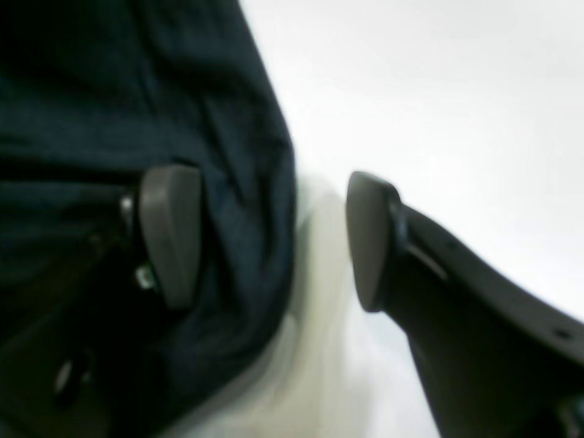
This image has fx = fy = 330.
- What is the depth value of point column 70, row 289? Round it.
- 6 centimetres.
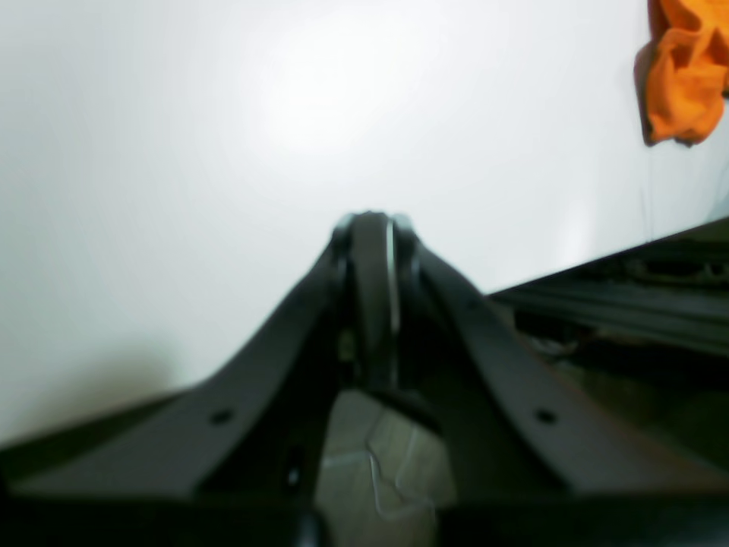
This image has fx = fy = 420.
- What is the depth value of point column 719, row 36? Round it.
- 43 centimetres.
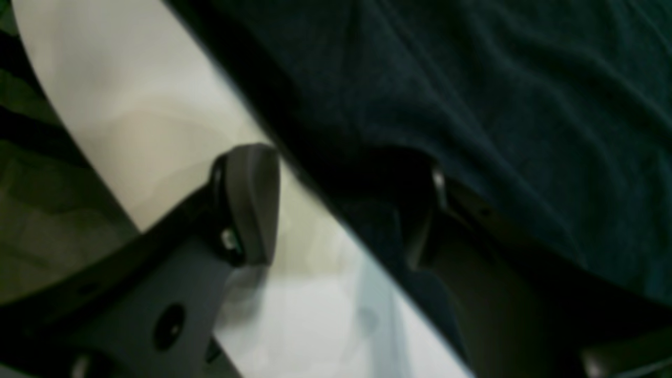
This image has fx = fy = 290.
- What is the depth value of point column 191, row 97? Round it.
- 14 centimetres.
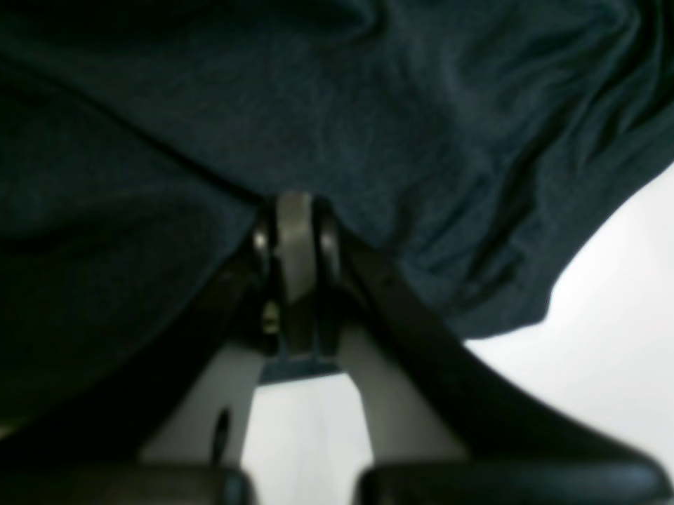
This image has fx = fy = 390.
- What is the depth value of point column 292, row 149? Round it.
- 16 centimetres.
